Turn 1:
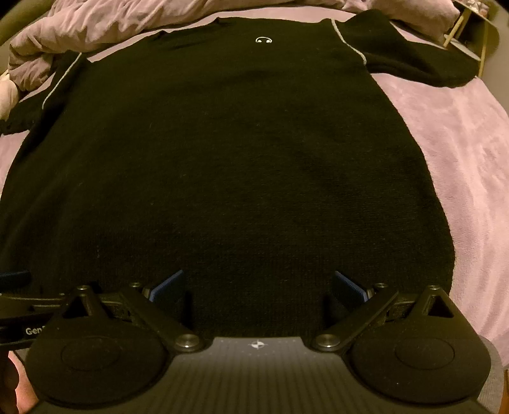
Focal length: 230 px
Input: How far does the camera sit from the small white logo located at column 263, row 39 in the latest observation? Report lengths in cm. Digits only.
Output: 29.8
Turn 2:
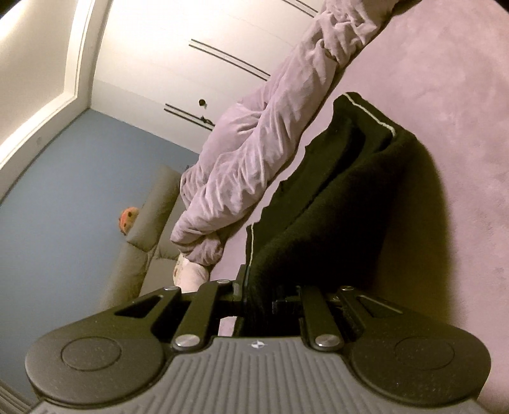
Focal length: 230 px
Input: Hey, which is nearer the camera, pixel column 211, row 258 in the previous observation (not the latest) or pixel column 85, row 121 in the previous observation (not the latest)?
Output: pixel column 211, row 258 in the previous observation (not the latest)
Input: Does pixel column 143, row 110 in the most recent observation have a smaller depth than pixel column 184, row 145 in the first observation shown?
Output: No
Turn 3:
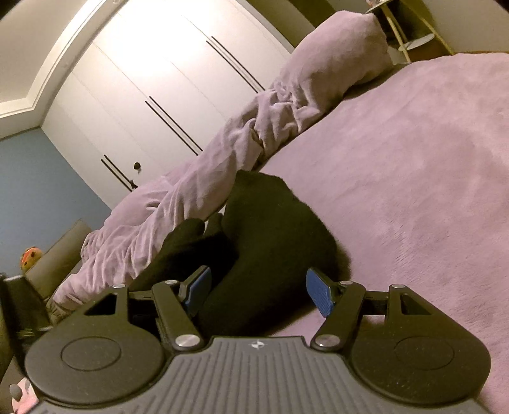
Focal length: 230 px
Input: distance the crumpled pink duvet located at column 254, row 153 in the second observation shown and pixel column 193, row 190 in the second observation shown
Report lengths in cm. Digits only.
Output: 63.3
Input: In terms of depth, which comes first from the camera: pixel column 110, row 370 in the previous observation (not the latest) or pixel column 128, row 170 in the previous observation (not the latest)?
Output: pixel column 110, row 370 in the previous observation (not the latest)
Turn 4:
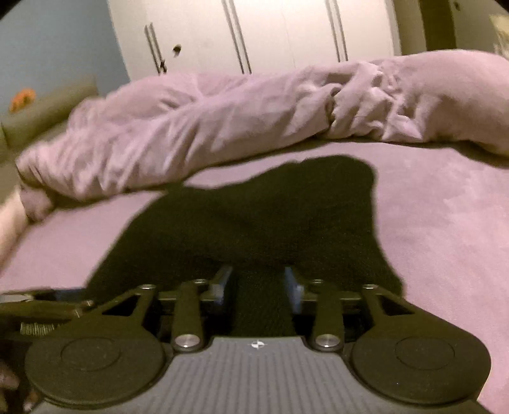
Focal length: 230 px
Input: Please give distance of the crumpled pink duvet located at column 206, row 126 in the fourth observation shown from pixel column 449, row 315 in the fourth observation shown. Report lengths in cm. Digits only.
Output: 46.5
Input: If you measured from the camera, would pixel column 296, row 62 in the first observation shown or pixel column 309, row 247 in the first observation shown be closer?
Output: pixel column 309, row 247 in the first observation shown
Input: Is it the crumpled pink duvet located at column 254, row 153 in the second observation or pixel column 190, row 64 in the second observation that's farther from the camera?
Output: pixel column 190, row 64 in the second observation
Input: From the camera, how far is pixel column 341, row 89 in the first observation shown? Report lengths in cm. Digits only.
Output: 22.1
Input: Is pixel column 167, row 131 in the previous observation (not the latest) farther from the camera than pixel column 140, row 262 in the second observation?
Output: Yes
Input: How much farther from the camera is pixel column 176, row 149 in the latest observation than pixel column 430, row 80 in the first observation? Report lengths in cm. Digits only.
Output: 19.0
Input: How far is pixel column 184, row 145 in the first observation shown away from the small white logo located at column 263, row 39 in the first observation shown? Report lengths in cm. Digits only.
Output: 24.3
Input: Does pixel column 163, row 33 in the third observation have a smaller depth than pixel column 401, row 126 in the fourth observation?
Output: No
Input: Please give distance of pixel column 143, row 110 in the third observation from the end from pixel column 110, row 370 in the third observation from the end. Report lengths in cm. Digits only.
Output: 291.7
